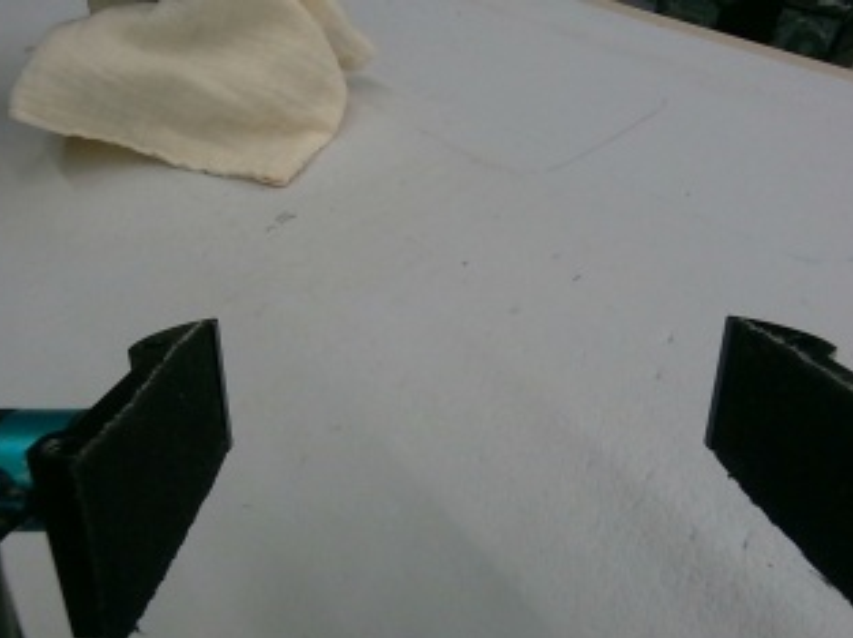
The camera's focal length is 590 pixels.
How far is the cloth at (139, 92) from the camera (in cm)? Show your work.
Real size ≈ 16.1 cm
Endpoints: (12, 92), (347, 92)
Size in the image = 347 − 12 = 335 px
Distance from the camera = focal length × real size / size in the image = 590 × 16.1 / 335 = 28.4 cm
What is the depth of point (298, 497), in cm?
16.5
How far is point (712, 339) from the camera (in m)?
0.21
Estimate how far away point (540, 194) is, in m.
0.27
